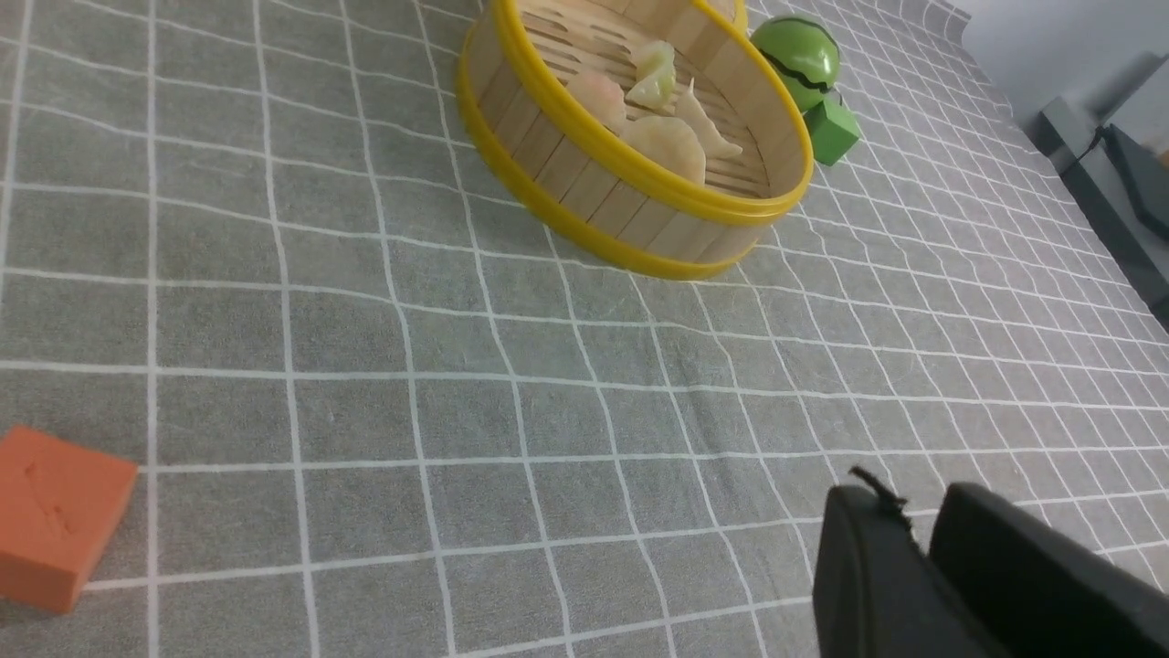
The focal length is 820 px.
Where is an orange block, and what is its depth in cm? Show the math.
Pixel: (55, 515)
Edges: (25, 603), (72, 444)
Size in the image = sqrt((72 - 25)**2 + (603 - 444)**2) = 166 px
Physical size ~ 4.7 cm
Depth = focal length * physical size / size in the image = 820 * 4.7 / 166 = 23.2 cm
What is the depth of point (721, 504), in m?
0.416
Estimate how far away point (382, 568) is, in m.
0.305
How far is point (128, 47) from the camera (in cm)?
37.6
